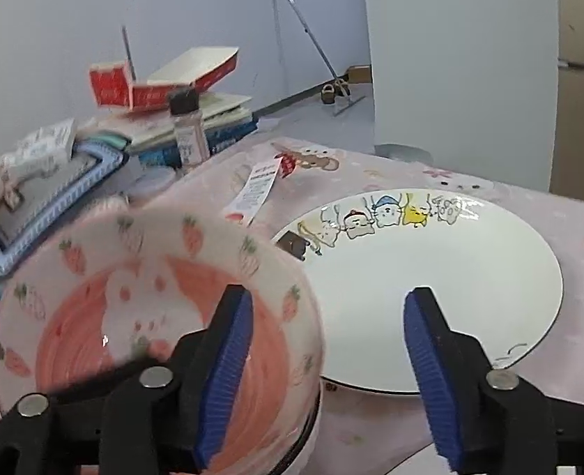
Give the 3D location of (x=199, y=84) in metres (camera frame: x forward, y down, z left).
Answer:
(0.631, -0.237, 0.148)

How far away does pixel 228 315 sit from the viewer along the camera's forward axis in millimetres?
106

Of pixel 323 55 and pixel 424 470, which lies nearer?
pixel 424 470

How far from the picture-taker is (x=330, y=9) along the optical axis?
310.1cm

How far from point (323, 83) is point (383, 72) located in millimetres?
1583

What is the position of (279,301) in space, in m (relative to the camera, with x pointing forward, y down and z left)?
(0.173, 0.026, 0.005)

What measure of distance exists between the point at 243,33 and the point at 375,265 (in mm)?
2780

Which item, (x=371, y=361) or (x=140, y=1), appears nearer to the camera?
(x=371, y=361)

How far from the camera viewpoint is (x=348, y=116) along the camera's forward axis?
2.828 metres

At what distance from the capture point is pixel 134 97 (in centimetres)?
54.1

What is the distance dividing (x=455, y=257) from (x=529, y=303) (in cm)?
8.0

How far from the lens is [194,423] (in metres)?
0.072

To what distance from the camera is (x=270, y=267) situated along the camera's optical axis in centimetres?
17.6

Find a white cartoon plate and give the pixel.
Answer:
(437,278)

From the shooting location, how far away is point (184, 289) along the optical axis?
0.191 m

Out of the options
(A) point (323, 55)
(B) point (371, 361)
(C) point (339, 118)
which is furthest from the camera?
(A) point (323, 55)

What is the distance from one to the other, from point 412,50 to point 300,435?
5.928 feet

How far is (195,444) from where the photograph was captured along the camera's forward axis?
0.068 metres
